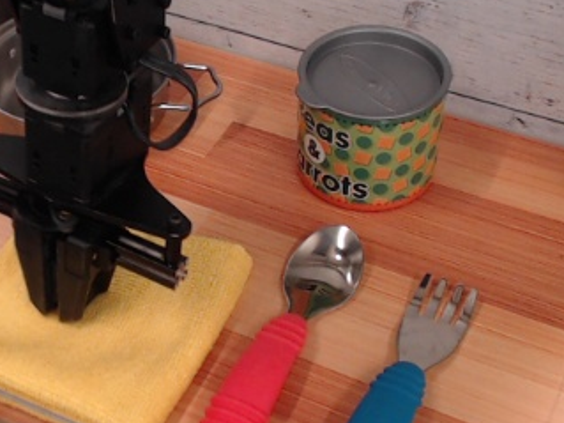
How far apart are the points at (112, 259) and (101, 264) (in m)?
0.005
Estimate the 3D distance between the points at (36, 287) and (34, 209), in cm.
3.9
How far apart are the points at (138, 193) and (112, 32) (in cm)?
7.6
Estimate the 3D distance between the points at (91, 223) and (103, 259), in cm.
1.5
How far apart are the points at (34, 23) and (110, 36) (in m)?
0.026
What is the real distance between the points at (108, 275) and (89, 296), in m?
0.023
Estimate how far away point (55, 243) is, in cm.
44.3
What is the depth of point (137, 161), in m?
0.425
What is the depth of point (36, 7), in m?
0.356
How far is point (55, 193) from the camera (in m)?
0.406
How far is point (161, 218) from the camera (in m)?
0.402
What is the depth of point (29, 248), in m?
0.429
